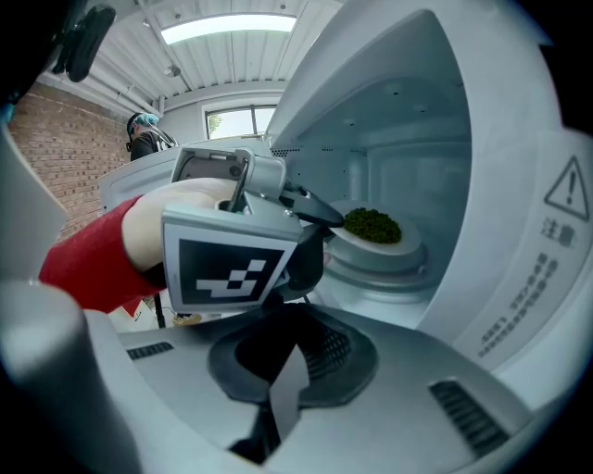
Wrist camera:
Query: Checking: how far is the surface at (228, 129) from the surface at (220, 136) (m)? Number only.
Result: 0.18
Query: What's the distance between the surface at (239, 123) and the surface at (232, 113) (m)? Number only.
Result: 0.23
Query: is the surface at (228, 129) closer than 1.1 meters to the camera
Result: no
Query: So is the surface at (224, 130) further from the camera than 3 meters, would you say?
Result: no
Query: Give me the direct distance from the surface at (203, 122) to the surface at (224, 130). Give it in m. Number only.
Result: 0.36
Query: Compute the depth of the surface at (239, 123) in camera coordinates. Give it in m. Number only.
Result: 1.82
